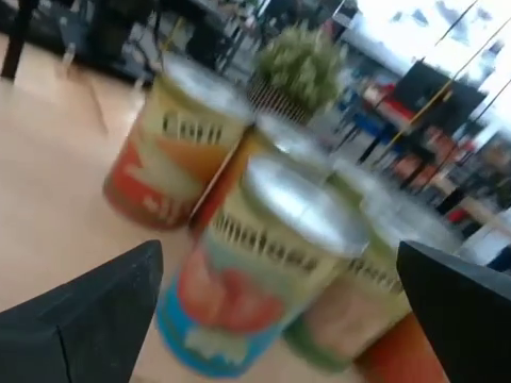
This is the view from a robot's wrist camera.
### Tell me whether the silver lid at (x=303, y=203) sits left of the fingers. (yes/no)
No

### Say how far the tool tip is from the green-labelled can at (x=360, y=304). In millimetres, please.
102

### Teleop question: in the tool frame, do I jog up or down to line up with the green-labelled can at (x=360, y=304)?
down

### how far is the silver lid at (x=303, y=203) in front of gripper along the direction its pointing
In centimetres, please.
5.8

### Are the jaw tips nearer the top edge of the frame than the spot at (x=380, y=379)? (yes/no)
Yes

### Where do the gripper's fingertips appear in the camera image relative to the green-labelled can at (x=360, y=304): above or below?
Above

